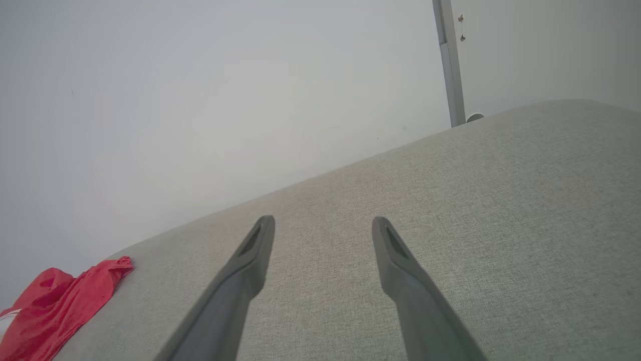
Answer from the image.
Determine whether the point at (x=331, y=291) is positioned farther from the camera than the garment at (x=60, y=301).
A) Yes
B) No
B)
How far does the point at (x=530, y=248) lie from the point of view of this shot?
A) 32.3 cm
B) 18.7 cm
B)
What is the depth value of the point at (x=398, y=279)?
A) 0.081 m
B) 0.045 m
A)
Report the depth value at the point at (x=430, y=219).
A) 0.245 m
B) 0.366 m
A)
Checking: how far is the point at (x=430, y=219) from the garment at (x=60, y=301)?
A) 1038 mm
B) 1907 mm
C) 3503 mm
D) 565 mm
D)
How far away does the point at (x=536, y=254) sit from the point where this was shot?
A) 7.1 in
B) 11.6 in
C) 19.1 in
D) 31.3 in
A)
